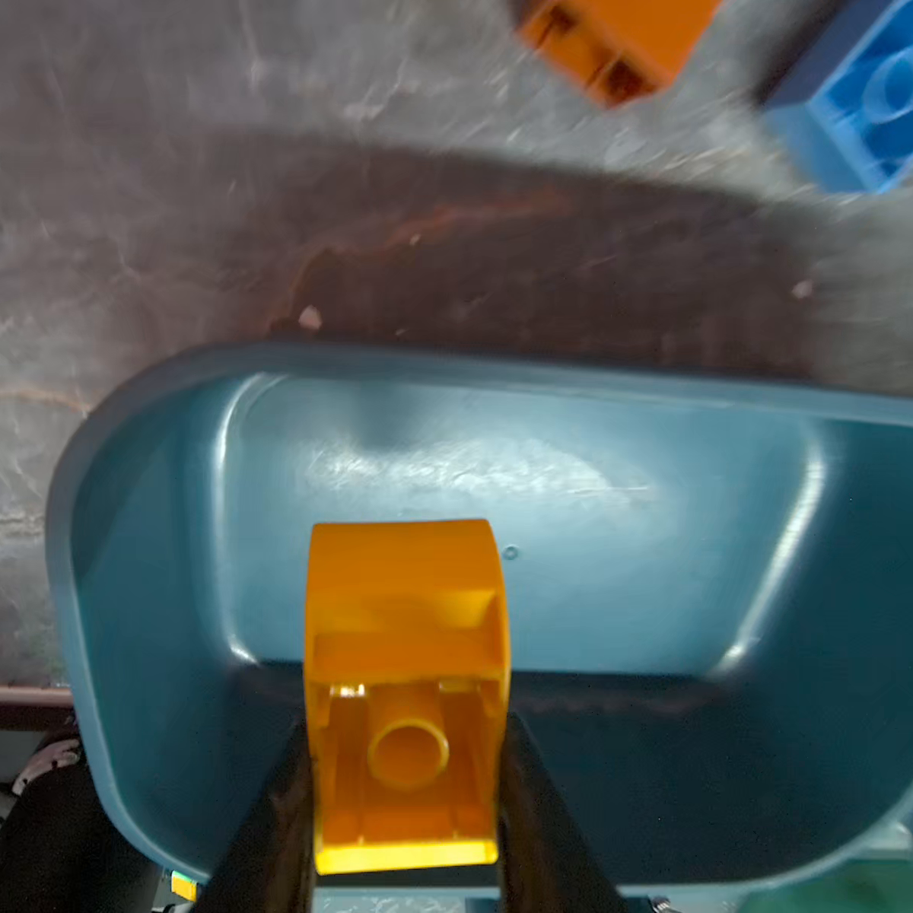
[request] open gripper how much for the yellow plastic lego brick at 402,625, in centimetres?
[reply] 3.2 cm
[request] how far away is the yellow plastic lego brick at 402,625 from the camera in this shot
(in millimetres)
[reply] 80 mm
